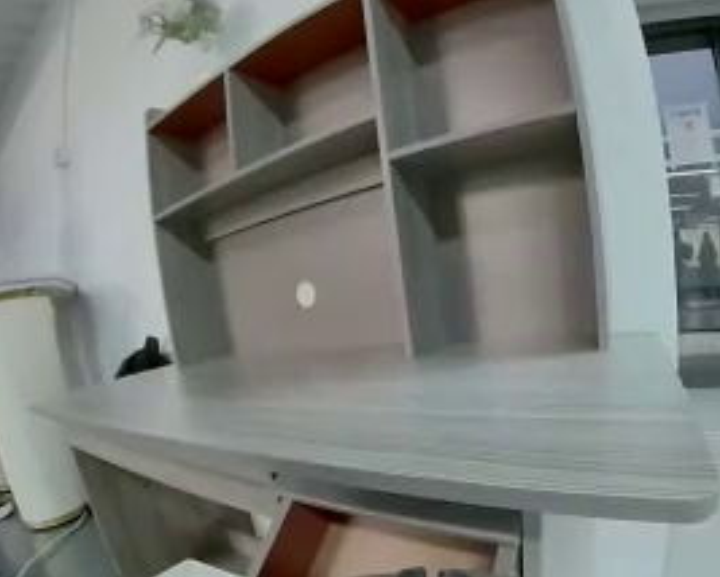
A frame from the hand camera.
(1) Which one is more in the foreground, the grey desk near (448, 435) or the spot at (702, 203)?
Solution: grey desk near (448, 435)
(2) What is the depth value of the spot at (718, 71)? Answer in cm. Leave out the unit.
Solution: 224.4
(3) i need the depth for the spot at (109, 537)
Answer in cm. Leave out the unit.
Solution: 79.2
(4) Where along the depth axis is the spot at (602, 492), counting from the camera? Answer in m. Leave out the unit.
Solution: 0.128
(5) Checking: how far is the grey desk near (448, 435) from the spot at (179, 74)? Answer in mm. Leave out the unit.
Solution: 1235
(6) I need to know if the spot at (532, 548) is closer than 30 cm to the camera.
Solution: Yes.
